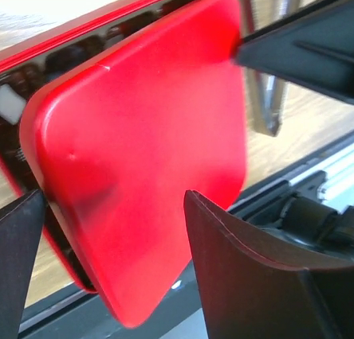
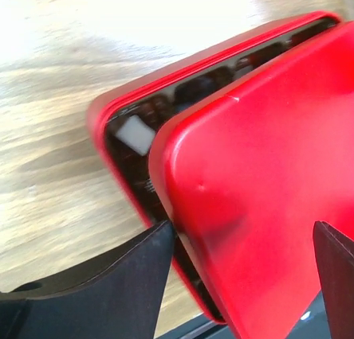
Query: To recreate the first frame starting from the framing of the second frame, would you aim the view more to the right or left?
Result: right
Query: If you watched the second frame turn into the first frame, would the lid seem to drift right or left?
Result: left
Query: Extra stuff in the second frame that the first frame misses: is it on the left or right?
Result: left
